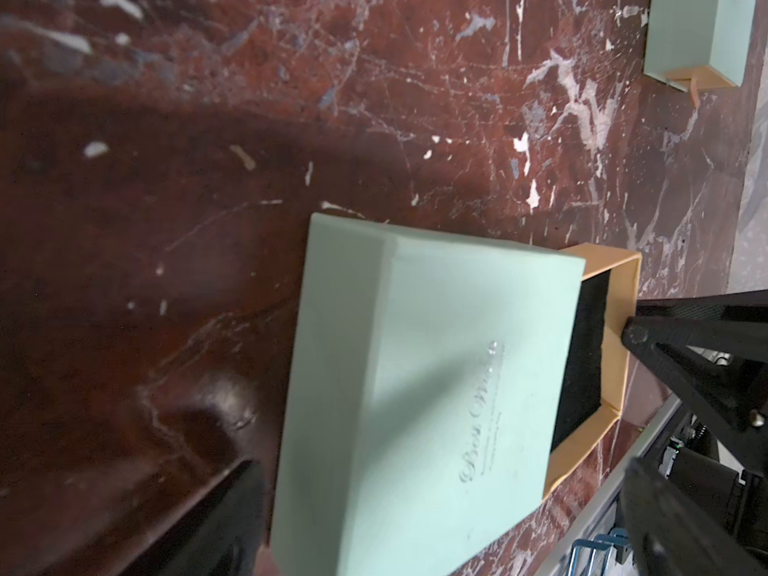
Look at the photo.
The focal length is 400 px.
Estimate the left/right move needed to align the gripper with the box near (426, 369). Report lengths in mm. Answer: 4 millimetres left.
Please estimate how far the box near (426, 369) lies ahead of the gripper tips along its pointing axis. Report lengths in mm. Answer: 11 millimetres.
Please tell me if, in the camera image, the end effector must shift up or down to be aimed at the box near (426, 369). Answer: Up.
